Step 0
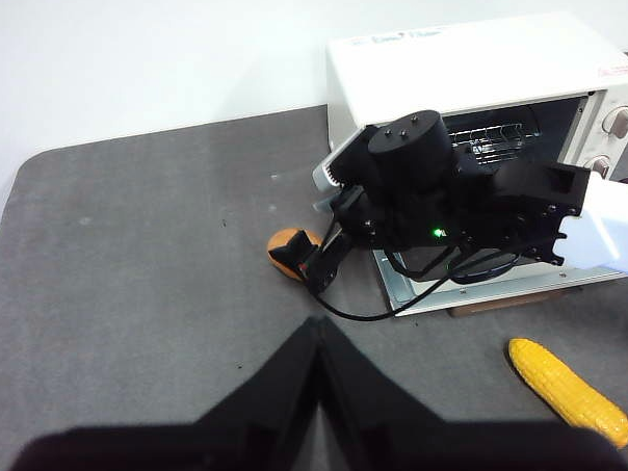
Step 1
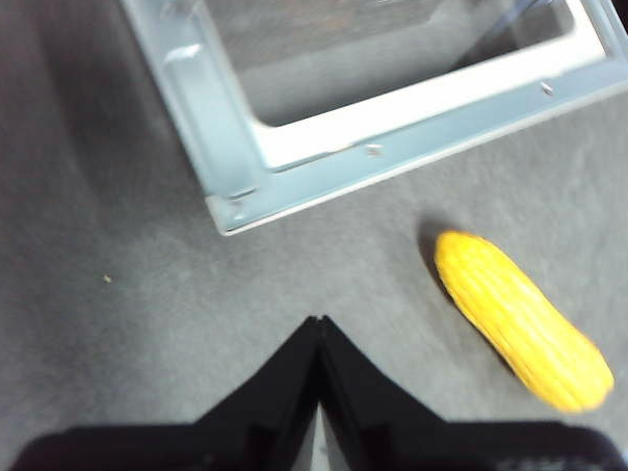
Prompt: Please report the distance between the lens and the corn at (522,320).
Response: 0.263 meters

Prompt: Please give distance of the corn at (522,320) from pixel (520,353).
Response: 0.020 meters

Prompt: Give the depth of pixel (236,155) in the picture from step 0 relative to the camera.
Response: 0.826 meters

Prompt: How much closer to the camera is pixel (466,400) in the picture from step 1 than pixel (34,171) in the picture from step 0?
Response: 0.541 meters

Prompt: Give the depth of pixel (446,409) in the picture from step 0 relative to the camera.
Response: 0.501 meters

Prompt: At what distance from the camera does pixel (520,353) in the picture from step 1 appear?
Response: 0.268 meters

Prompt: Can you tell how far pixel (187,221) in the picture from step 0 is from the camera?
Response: 0.722 meters

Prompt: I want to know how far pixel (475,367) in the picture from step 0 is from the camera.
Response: 0.531 meters

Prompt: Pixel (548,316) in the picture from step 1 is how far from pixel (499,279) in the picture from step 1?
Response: 0.037 meters

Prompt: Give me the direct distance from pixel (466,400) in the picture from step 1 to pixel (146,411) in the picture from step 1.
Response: 0.183 meters

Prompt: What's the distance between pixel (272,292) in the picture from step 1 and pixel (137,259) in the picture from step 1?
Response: 0.071 meters

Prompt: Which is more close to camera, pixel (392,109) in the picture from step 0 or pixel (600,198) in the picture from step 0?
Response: Pixel (600,198) in the picture from step 0

